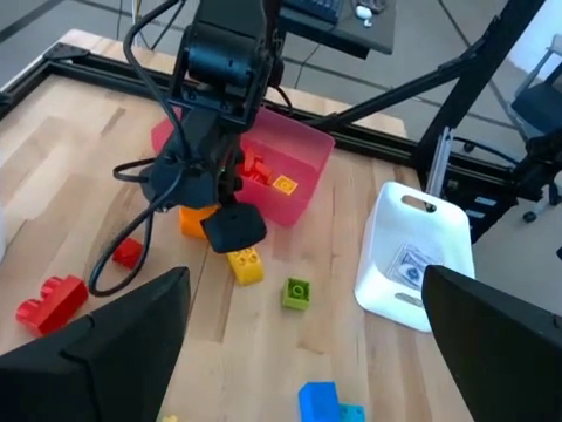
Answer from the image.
As for point 353,28 and point 457,210, the farther away is point 353,28.
Of the two, point 353,331 and point 353,69, the one nearest the camera is point 353,331.
Of point 15,337 and point 433,67, the one sitting further away is point 433,67.
